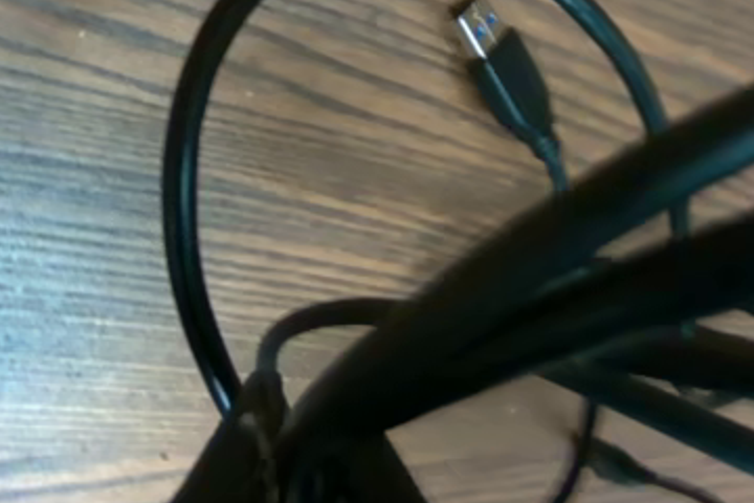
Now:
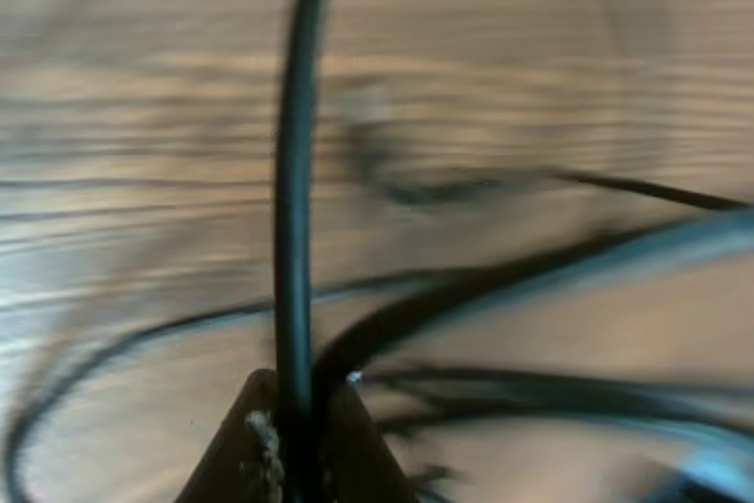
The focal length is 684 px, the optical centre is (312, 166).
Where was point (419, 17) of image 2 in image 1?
[735, 16]
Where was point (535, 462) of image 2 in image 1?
out of view
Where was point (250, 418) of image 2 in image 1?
on the gripper
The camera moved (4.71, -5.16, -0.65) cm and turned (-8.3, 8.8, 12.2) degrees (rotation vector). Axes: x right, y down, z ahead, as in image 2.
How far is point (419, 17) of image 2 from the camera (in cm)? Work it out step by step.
In image 1: (735, 16)
Lens distortion: small
With the camera's turn undone = (735, 16) rotated by (8.3, -8.8, -12.2) degrees = (570, -150)
Disparity in y = -150 - 17 = -167 px
Pixels from centre = -150 - 166 = -316 px
Depth = (focal length × move down - pixels from centre × move ahead) / disparity = (684 × (-5.16) - (-316) × (-0.65)) / (-167) = (-3529.44 - 205.4) / (-167) = -3734.84 / (-167) = 22.4 cm
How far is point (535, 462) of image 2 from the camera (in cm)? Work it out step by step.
In image 1: out of view, so can't triangulate
Depth by eye ≈ 40.6 cm
